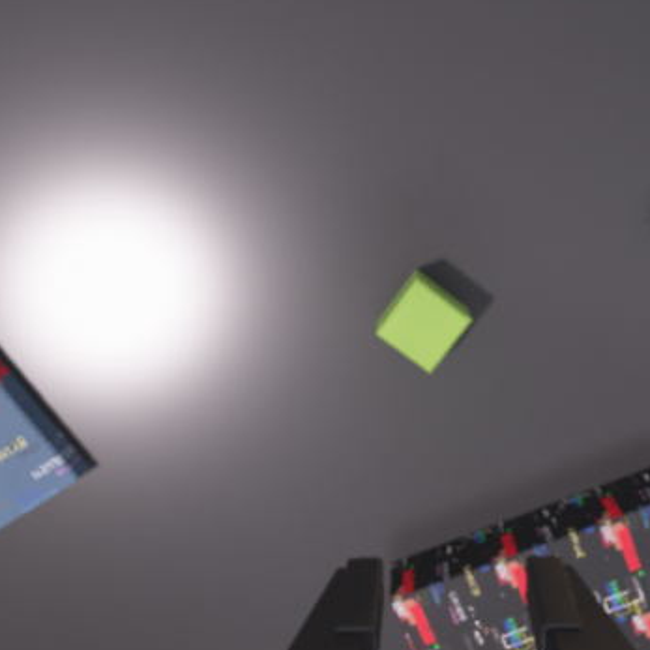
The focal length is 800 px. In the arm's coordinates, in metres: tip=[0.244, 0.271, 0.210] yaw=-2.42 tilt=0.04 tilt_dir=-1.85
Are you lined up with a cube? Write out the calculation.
Cube: at (424, 321)
Going straight down, the gripper lands at: (422, 326)
Gap right in the picture ≈ 0.001 m
Gap up in the picture ≈ 0.003 m
Picture right, in the arm's axes = (cos(yaw), sin(yaw)) = (cos(-2.42), sin(-2.42)) = (-0.751, -0.661)
Picture up, in the arm's axes = (-sin(yaw), cos(yaw)) = (0.661, -0.751)
Move = gap right × picture right + gap up × picture up = 0.001 × (-0.751, -0.661) + 0.003 × (0.661, -0.751) = (0.001, -0.003) m
New position = tip + move = (0.244, 0.271) + (0.001, -0.003) = (0.245, 0.268) m
Length of the move = √(0.001² + (-0.003)²) = 0.003 m
Lined up (within 0.02 m)? 0.003 < 0.02, so yes
